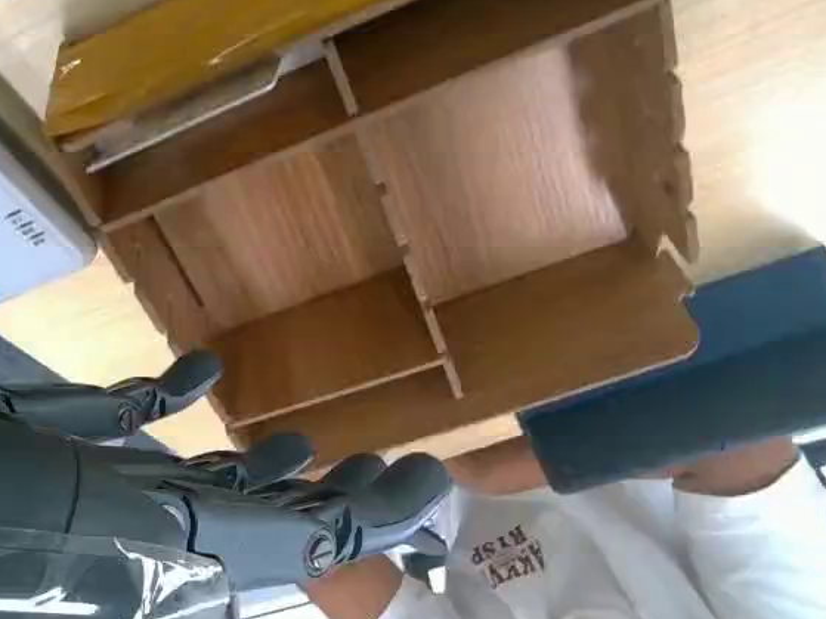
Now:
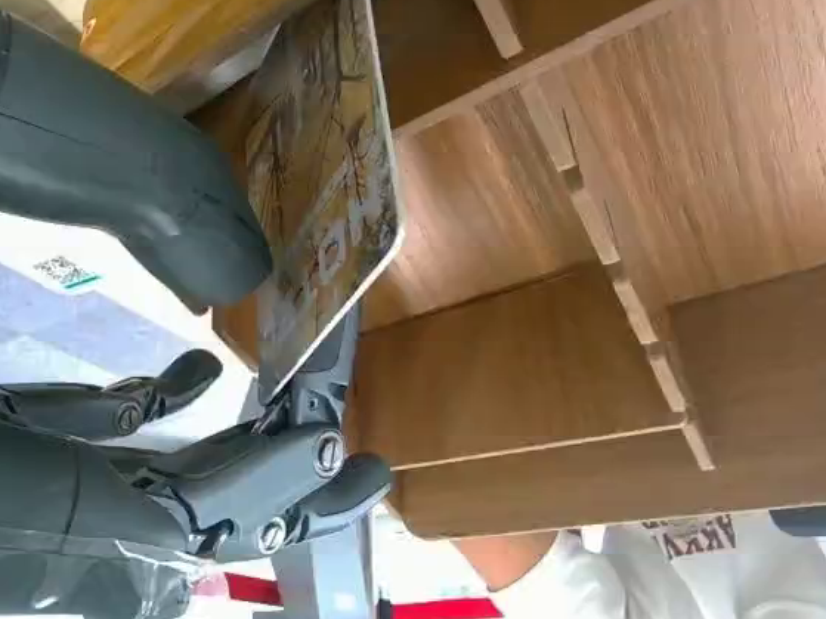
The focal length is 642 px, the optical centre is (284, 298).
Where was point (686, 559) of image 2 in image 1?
[507, 585]
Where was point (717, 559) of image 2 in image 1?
[532, 581]
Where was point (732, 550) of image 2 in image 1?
[542, 572]
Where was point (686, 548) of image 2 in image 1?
[507, 575]
